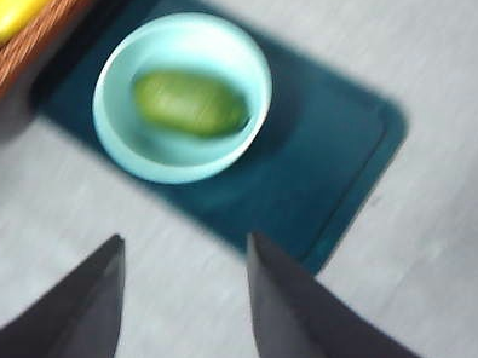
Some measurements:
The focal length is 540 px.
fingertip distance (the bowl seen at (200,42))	0.295 m.
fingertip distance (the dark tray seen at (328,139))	0.308 m.
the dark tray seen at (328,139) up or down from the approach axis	Down.
